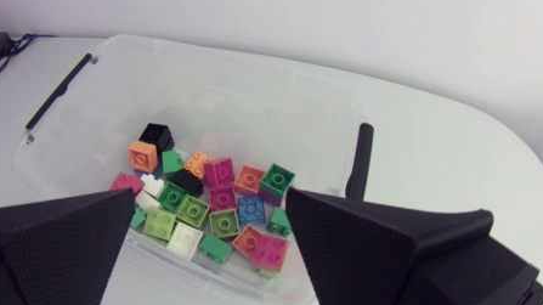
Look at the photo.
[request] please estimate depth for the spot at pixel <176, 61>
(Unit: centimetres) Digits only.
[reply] 25.5
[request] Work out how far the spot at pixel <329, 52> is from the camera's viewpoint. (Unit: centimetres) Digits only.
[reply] 47.9
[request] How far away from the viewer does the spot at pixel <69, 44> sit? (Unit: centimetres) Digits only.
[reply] 51.4
